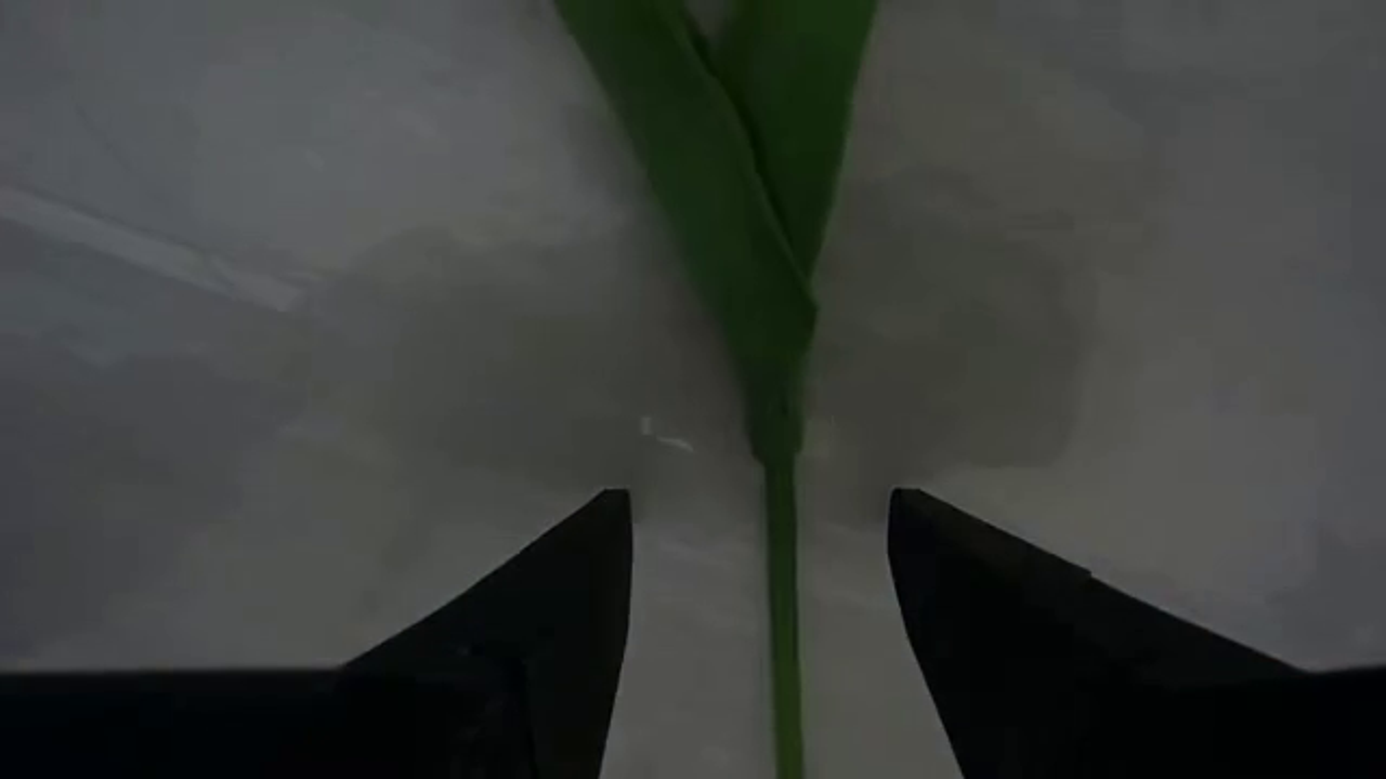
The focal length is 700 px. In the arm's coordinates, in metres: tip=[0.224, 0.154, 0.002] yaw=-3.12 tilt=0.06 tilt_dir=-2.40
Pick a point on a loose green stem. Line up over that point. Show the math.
Loose green stem: pixel (780, 628)
Going straight down, the gripper lands at: (756, 495)
Error right in the picture ~ 0.005 m
Error up in the picture ~ -0.026 m
Picture right, in the arm's axes = (cos(yaw), sin(yaw)) = (cos(-3.12), sin(-3.12)) = (-1.000, -0.022)
Picture up, in the arm's axes = (-sin(yaw), cos(yaw)) = (0.022, -1.000)
Move = error right * picture right + error up * picture up = 0.005 * (-1.000, -0.022) + (-0.026) * (0.022, -1.000) = (-0.006, 0.026) m
Target = tip + move = (0.224, 0.154) + (-0.006, 0.026) = (0.218, 0.180) m
Length of the move = sqrt((-0.006)**2 + 0.026**2) = 0.027 m
Lined up before moving (within 0.02 m)? 0.027 >= 0.02, so no
